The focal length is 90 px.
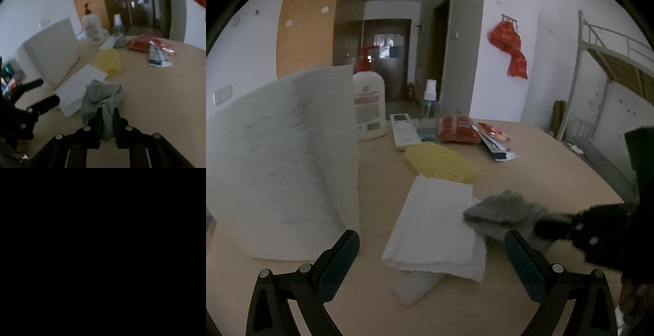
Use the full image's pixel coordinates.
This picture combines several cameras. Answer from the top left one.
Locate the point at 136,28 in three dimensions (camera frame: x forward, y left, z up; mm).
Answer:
(2866, -1238, 2131)

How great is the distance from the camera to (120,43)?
0.309m

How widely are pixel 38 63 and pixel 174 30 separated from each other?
220.6cm

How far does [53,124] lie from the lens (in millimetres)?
167

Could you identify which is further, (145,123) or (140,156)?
(145,123)

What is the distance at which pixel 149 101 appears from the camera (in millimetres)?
155

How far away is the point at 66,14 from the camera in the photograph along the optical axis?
115.3 centimetres

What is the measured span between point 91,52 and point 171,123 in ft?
1.104

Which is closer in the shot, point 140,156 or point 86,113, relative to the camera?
point 140,156

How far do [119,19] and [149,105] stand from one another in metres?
0.272

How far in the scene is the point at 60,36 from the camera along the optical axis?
0.225 meters

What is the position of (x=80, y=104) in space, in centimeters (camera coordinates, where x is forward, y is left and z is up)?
(16.9, 4.4, -3.8)

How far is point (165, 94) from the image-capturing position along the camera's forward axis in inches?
6.14

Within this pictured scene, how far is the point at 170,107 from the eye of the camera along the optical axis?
134 mm

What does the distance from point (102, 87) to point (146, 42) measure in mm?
230

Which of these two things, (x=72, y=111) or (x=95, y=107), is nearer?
(x=95, y=107)

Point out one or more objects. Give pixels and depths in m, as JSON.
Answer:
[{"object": "grey cloth", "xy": [103, 94], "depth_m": 0.133}]

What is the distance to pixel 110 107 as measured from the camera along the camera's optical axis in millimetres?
116
